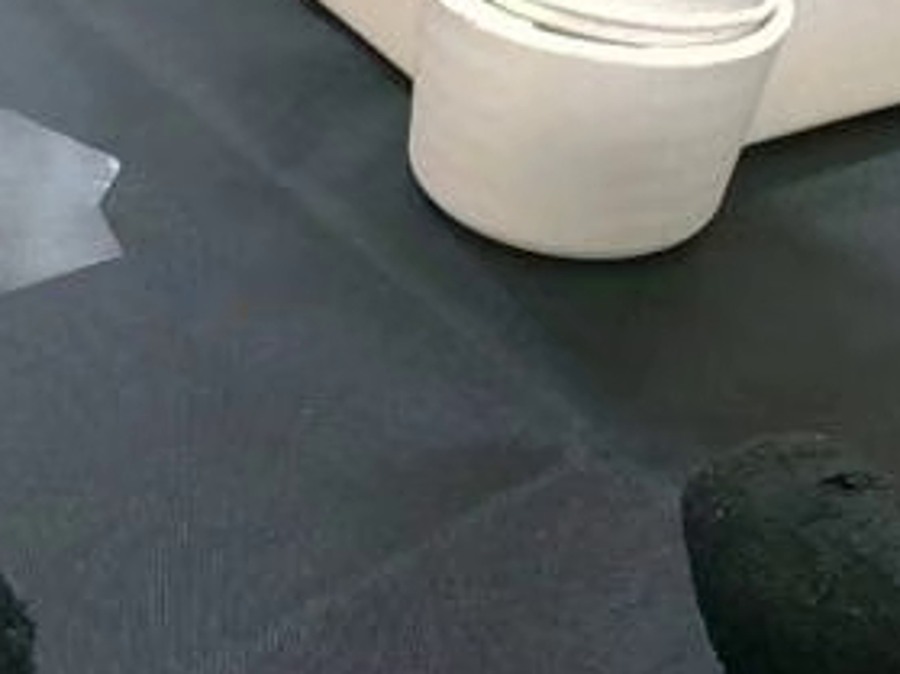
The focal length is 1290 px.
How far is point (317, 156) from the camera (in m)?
0.24
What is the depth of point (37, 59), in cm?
25.6
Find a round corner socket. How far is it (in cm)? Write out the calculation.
Position in the image: (562, 146)
Edge pixels: (414, 80), (745, 134)
Span in pixels = √((745 − 414)² + (134 − 80)²) = 335 px
Physical span ≈ 5.4 cm
Depth = focal length × physical span / span in pixels = 1290 × 5.4 / 335 = 20.8 cm
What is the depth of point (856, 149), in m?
0.25
